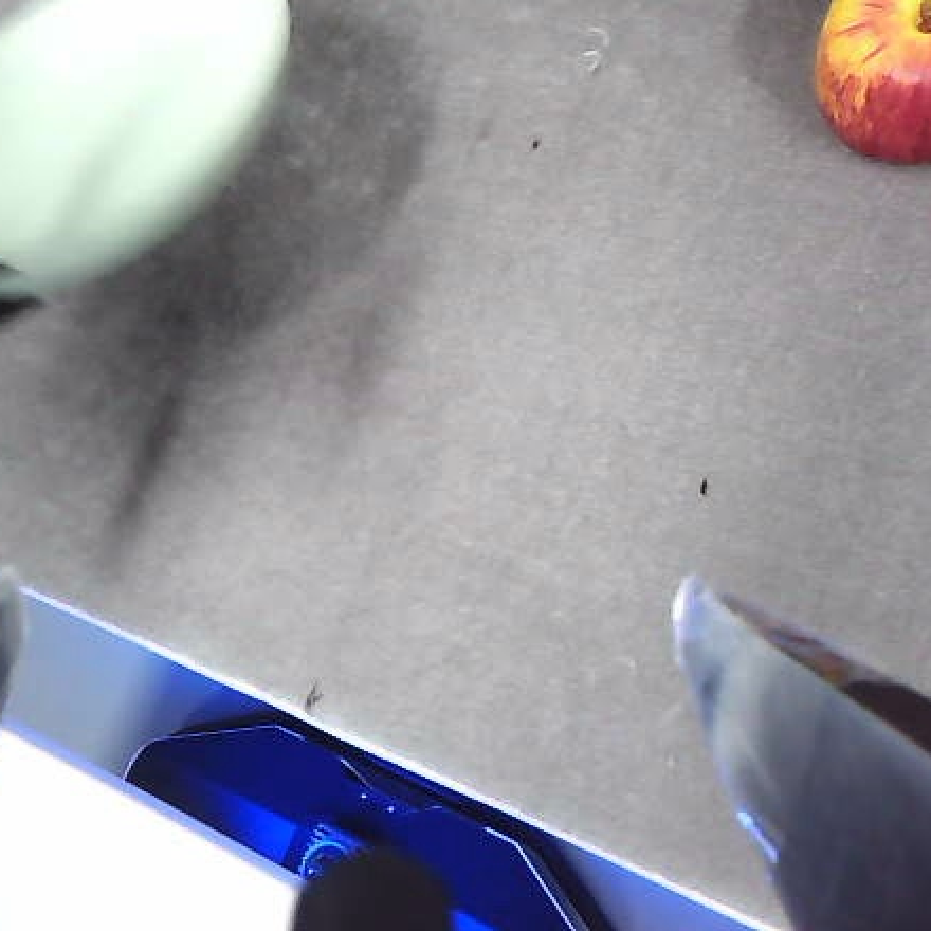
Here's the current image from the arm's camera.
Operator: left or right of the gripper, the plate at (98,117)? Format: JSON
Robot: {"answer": "left"}
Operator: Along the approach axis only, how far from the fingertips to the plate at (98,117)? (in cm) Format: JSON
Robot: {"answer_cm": 35.5}
